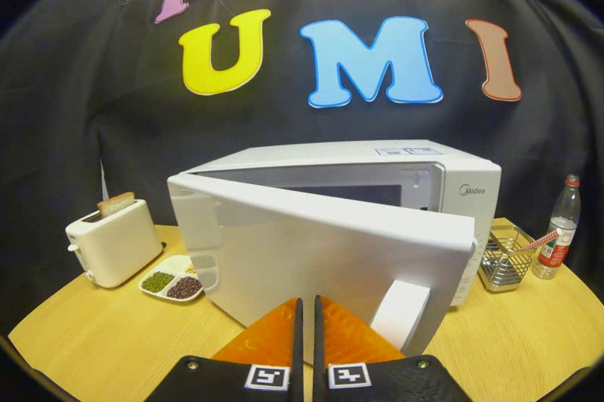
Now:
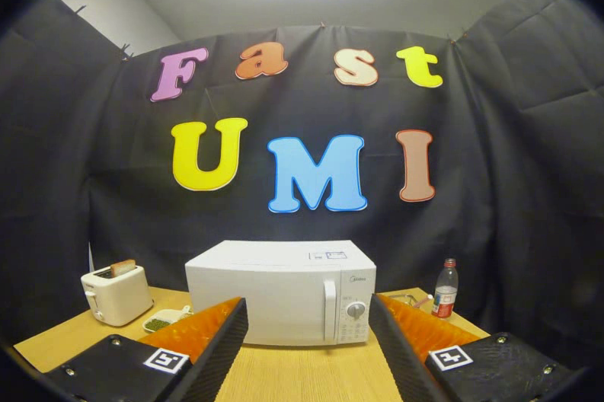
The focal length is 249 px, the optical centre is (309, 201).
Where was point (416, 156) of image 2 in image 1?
[494, 48]
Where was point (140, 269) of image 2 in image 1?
[140, 204]
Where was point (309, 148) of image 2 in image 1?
[356, 30]
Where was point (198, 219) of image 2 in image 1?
[219, 131]
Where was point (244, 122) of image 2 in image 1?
[265, 12]
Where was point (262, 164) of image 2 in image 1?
[295, 53]
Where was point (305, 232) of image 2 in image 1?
[363, 132]
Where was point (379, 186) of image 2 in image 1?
[455, 75]
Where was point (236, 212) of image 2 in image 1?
[266, 114]
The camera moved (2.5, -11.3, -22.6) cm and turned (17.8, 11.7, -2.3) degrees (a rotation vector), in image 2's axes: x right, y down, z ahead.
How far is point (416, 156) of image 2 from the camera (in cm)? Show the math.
In image 1: (494, 48)
Lens distortion: too large to triangulate
Estimated depth ≈ 85.2 cm
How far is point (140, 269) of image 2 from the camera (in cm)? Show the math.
In image 1: (140, 204)
Lens distortion: too large to triangulate
Estimated depth ≈ 59.9 cm
